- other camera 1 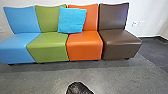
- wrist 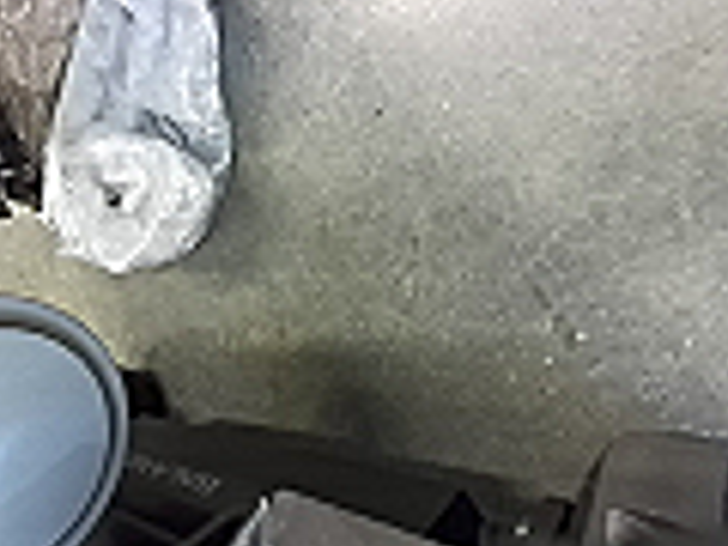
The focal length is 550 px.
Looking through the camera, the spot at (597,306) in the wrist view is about 32.9 centimeters away.
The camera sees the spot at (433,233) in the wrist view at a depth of 38.3 centimeters.
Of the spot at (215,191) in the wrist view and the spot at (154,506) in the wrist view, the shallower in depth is the spot at (154,506) in the wrist view.
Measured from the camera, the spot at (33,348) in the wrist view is 28.7 centimeters away.
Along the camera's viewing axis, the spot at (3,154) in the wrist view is 46.7 centimeters out.
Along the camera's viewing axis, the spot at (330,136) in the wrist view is 41.4 centimeters out.
